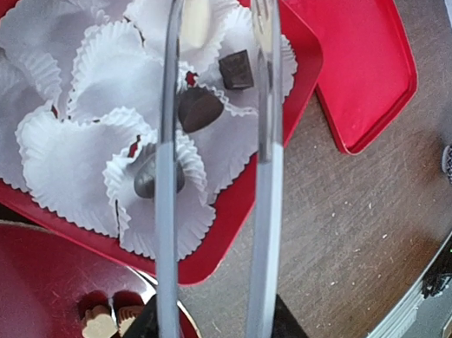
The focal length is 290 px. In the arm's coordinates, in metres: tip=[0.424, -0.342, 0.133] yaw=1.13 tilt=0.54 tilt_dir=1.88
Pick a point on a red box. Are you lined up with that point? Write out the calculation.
Red box: pixel (235, 200)
Where the gripper would land: (153, 230)
Gap right in the picture ≈ 0.050 m
Gap up in the picture ≈ 0.018 m
Picture right, in the arm's axes = (cos(yaw), sin(yaw)) = (cos(1.13), sin(1.13)) = (0.427, 0.904)
Picture up, in the arm's axes = (-sin(yaw), cos(yaw)) = (-0.904, 0.427)
Move = gap right × picture right + gap up × picture up = 0.050 × (0.427, 0.904) + 0.018 × (-0.904, 0.427) = (0.005, 0.053) m
Goal = tip + move = (0.424, -0.342) + (0.005, 0.053) = (0.429, -0.289) m
Distance to move = √(0.005² + 0.053²) = 0.053 m
Lined up (within 0.02 m)? 0.053 ≥ 0.02, so no
